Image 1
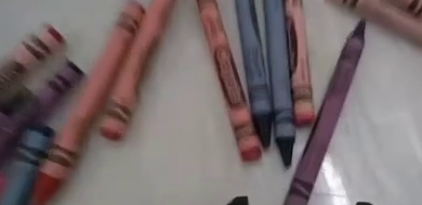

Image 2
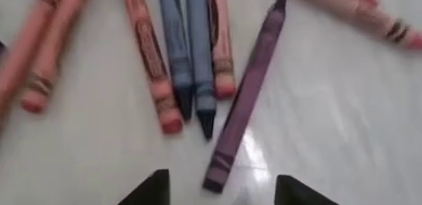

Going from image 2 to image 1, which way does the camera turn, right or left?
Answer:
left
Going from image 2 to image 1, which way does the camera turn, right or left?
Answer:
left
